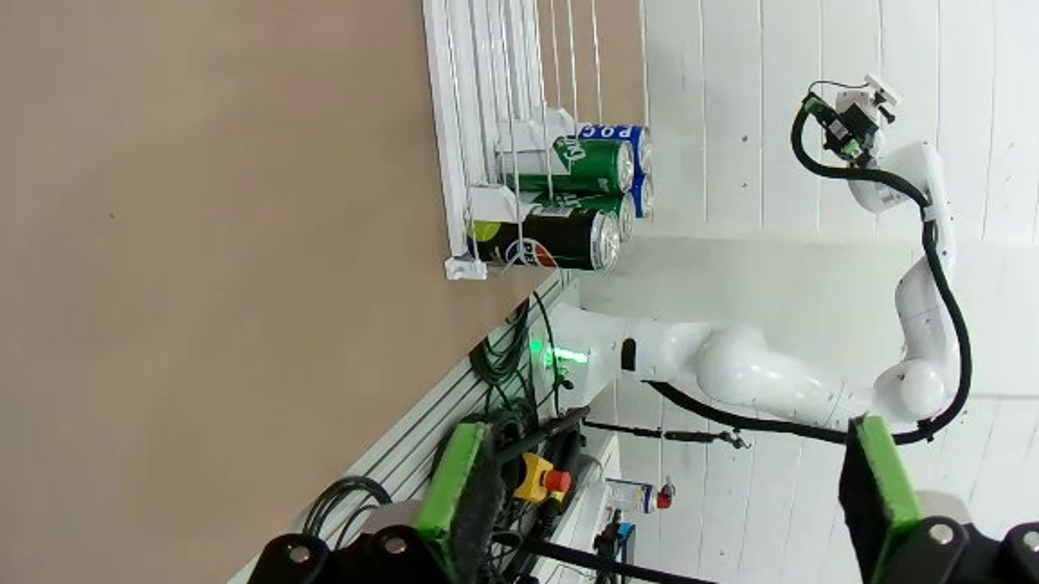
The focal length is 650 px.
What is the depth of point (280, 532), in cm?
39.8
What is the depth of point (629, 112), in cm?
109.9
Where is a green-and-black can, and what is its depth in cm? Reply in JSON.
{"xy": [586, 166], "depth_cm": 62.3}
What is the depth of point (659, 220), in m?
2.251
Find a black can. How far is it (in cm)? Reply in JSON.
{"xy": [566, 238], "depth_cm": 56.4}
